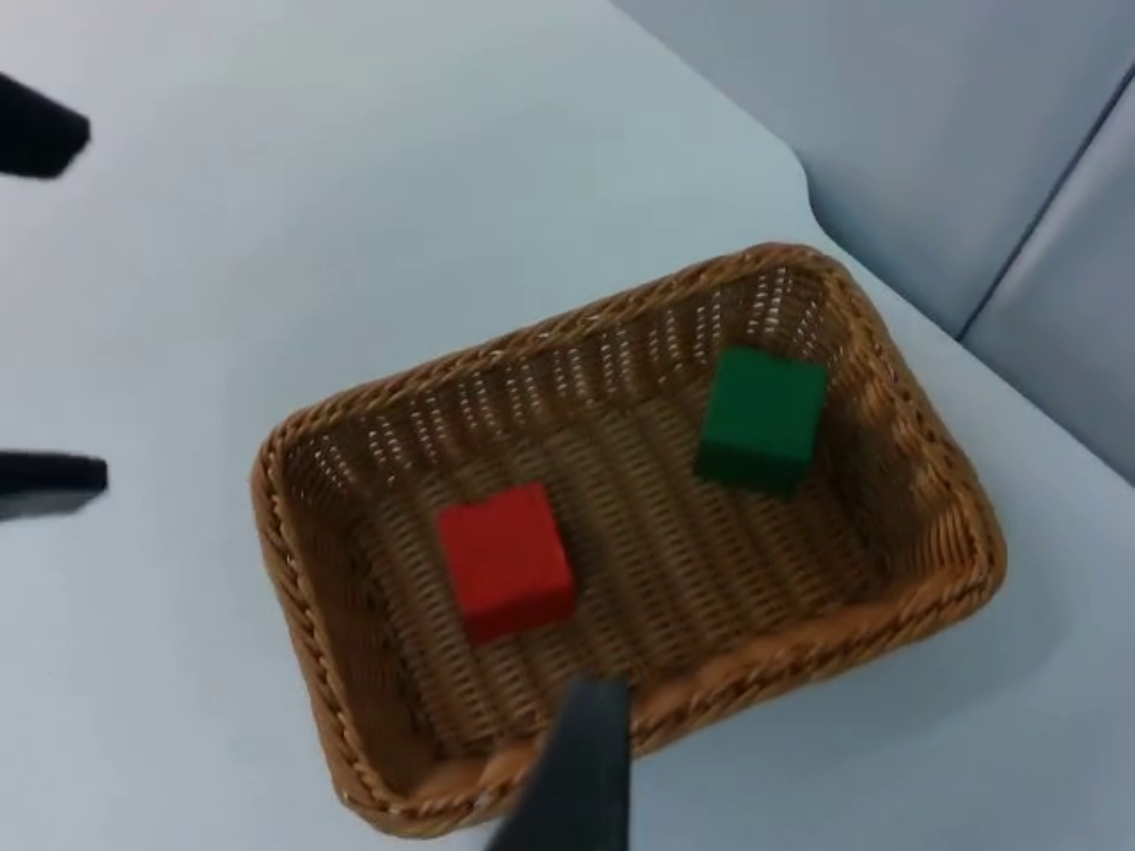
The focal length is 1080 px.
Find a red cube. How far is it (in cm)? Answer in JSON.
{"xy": [509, 575], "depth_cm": 45.3}
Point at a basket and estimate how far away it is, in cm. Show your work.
Pixel: (727, 598)
Endpoints: (296, 653), (925, 397)
Size in the image = √((925 - 296)² + (653 - 397)²) = 679 px
True size ≈ 29.2 cm
Distance from the camera = focal length · true size / size in the image = 1080 · 29.2 / 679 = 46.4 cm
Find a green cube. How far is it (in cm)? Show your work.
Pixel: (767, 403)
Endpoints: (747, 487), (775, 359)
Size in the image = √((775 - 747)² + (487 - 359)²) = 131 px
True size ≈ 6.3 cm
Distance from the camera = focal length · true size / size in the image = 1080 · 6.3 / 131 = 51.9 cm
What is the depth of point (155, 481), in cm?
54.1
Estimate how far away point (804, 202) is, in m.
0.602
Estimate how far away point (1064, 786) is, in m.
0.477
